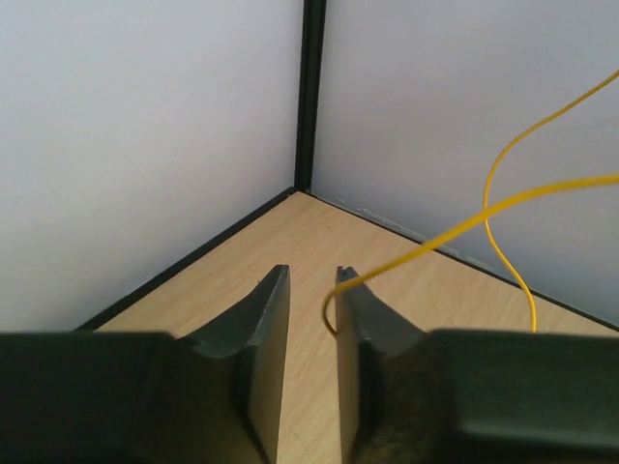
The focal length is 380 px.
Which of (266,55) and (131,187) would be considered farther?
(266,55)

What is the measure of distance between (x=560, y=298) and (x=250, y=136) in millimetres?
602

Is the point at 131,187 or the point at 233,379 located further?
the point at 131,187

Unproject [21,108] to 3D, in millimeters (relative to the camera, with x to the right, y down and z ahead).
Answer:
(-280, -120, 363)

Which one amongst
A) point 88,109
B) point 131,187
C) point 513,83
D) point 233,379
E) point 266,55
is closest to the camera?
point 233,379

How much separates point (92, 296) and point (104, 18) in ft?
1.143

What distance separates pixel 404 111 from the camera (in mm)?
652

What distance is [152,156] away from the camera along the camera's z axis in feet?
1.674

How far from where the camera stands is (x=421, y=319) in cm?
54.2

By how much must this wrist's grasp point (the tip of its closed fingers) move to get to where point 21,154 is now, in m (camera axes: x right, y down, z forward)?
(-0.285, -0.098, 0.230)

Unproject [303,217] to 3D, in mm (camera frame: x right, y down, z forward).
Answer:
(-13, -28, 714)

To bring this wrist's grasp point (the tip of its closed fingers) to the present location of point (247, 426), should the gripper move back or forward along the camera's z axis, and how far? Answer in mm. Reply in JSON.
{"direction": "back", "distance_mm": 77}

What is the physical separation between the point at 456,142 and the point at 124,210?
520 millimetres

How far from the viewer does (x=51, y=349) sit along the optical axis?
0.111ft

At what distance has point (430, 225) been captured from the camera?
0.728 metres

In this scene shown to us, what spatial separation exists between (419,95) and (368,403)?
0.637 m

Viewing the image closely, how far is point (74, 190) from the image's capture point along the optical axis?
1.445ft

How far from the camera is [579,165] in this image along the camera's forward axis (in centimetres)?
53.6

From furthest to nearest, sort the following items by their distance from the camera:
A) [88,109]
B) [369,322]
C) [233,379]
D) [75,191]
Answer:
[75,191] → [88,109] → [369,322] → [233,379]

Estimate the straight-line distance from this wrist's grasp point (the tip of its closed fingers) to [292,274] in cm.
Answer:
45.0

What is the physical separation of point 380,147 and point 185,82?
367 mm

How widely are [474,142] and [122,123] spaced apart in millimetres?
516

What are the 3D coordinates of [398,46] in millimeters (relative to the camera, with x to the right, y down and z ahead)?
(143, -299, 605)

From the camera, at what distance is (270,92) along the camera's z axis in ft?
2.151

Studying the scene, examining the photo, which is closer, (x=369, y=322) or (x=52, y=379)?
(x=52, y=379)

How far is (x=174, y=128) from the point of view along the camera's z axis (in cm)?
52.2

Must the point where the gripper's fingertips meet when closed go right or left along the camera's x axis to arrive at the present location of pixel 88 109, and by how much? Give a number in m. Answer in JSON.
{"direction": "left", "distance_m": 0.239}
